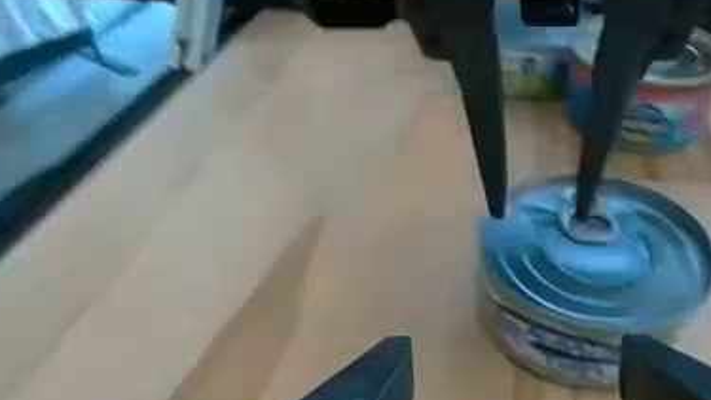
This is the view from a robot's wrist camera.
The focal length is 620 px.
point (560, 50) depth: 352mm
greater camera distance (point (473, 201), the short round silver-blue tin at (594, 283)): Point (473, 201)
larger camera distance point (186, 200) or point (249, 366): Point (186, 200)
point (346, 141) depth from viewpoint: 343mm
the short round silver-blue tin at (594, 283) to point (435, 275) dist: 73mm
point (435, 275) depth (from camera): 252mm
